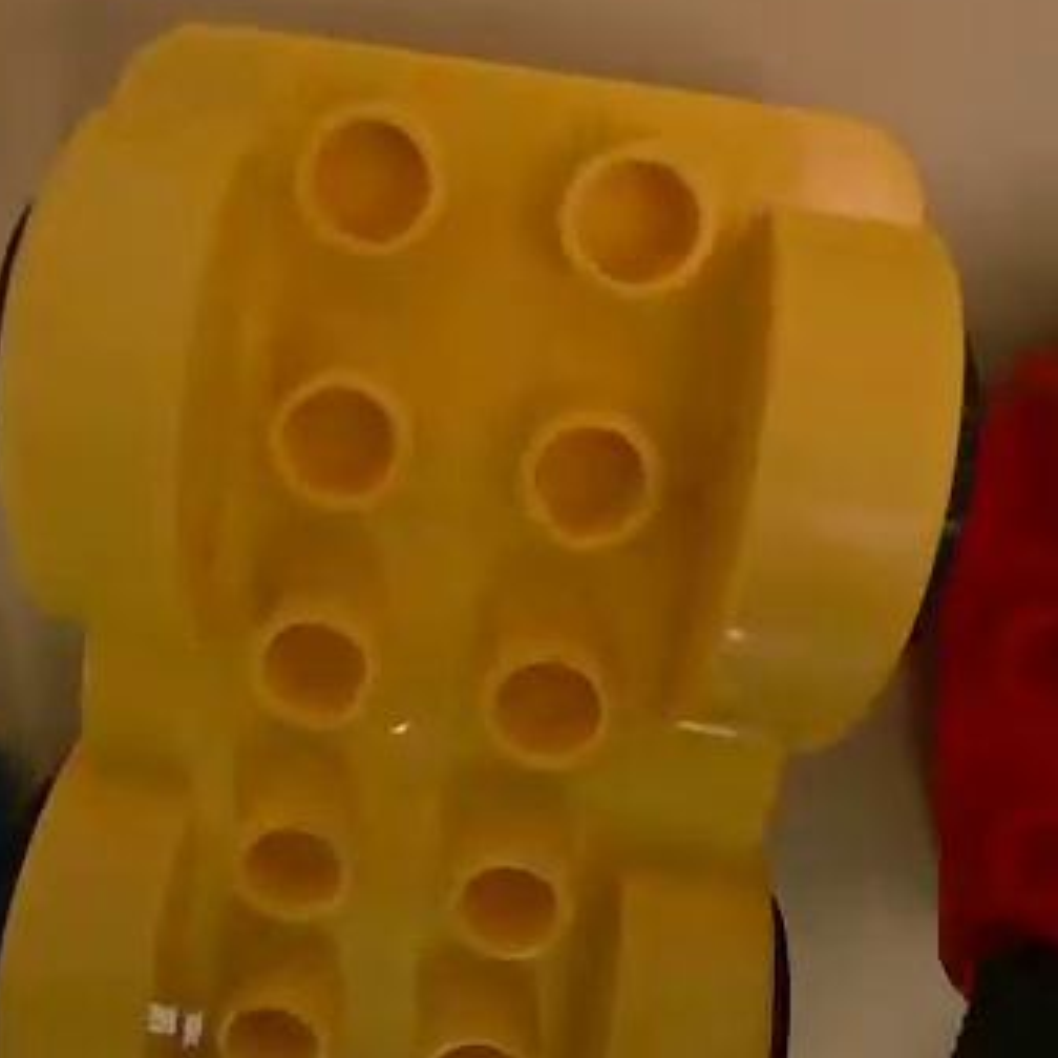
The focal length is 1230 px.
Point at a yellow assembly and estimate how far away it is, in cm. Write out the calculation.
Position in the image: (477, 423)
Opposite edges: (45, 605), (849, 722)
Span in the image = √((849 - 45)² + (722 - 605)²) = 812 px
Actual span ≈ 5.4 cm
Distance = focal length · actual span / span in the image = 1230 · 5.4 / 812 = 8.2 cm
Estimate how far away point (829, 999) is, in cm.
11.9
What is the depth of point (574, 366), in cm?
7.8
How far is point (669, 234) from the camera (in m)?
0.07
